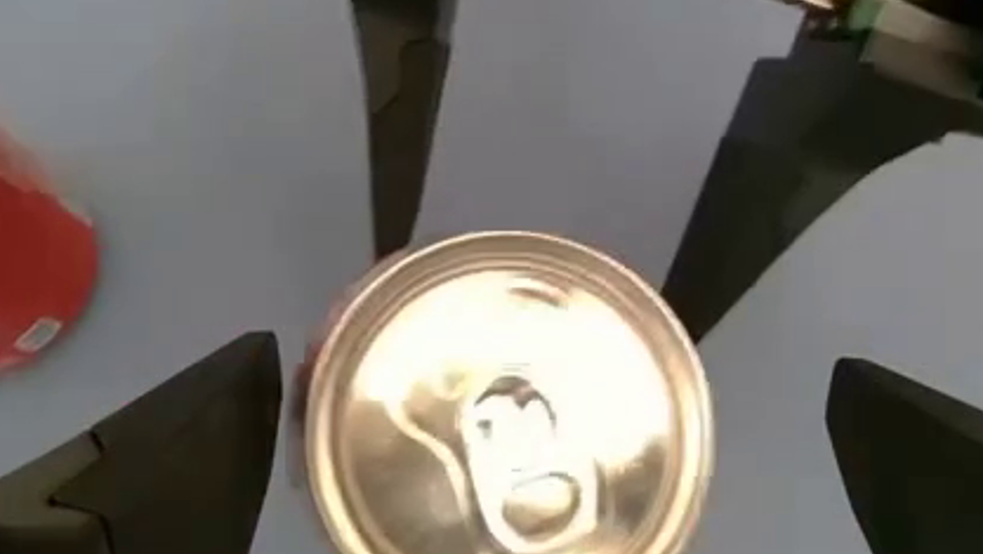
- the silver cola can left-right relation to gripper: left
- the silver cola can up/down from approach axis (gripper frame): down: 0.010 metres
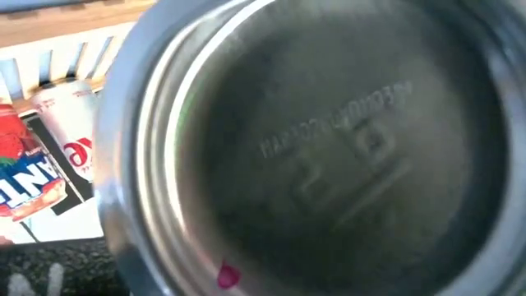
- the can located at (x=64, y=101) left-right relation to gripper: left
